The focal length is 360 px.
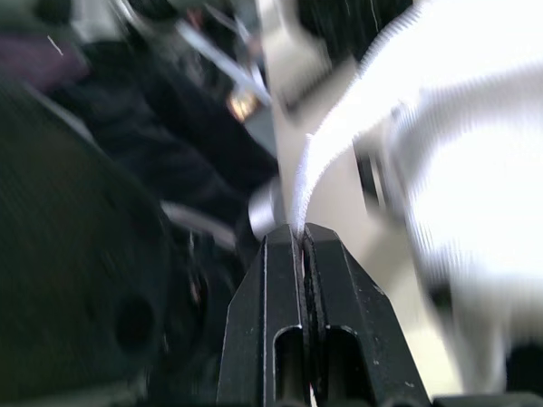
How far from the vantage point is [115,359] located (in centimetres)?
19.5

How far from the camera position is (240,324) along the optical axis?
0.063 metres

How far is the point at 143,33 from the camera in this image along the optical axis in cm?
29.8

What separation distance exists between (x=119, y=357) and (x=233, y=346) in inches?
6.73

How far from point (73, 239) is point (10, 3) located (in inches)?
7.13

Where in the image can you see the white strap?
(312,178)

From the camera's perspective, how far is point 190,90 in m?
0.831

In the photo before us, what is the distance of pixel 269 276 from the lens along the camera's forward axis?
2.78 inches

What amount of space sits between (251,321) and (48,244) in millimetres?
158

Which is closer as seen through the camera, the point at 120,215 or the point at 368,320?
the point at 368,320

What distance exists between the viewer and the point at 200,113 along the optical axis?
2.763 feet

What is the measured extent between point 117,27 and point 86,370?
25.5 centimetres

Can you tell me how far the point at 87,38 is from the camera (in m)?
0.284

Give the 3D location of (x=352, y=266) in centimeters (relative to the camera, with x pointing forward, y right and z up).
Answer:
(7.3, 1.7, -1.3)

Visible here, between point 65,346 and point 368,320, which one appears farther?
point 65,346

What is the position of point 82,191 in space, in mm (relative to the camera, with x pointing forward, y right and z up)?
(201, -107, 7)

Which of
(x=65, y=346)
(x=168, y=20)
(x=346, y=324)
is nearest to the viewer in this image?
(x=346, y=324)

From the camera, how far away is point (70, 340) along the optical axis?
0.579 feet
